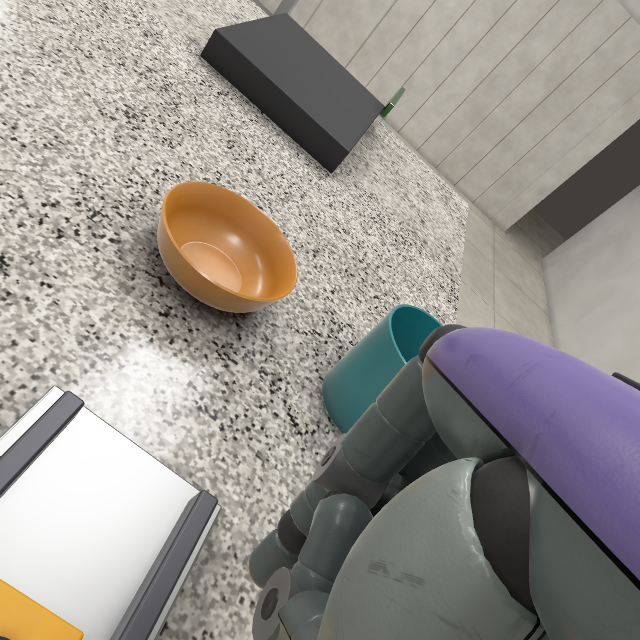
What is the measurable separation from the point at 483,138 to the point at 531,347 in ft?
14.076

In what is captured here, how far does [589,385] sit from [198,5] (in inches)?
33.94

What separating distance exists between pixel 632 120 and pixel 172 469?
4.285 metres

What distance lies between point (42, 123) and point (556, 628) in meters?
0.485

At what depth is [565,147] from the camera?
389.9 cm

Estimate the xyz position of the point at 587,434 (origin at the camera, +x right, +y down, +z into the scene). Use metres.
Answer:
(0.036, 0.015, 0.073)

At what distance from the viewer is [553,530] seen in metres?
0.067

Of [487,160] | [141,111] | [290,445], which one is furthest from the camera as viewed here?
[487,160]

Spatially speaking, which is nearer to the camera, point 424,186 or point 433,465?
point 433,465

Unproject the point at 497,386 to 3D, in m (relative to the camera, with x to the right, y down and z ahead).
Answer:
(0.030, 0.011, 0.094)

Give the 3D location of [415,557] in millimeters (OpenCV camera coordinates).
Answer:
(14, 34, 78)

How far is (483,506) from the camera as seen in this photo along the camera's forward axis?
0.078 m

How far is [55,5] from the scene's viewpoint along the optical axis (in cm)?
54.6

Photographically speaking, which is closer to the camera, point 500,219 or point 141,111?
point 141,111

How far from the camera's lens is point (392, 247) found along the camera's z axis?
708mm

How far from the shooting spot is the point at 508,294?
3.569 m

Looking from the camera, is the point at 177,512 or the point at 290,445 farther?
the point at 290,445

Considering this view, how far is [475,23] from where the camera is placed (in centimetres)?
364.2

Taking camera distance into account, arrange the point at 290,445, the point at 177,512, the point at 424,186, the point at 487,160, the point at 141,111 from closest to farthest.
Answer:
the point at 177,512 → the point at 290,445 → the point at 141,111 → the point at 424,186 → the point at 487,160

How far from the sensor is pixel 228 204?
46.5 centimetres

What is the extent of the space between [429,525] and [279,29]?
0.872 m

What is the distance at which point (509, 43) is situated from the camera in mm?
3652

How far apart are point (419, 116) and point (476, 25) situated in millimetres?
682
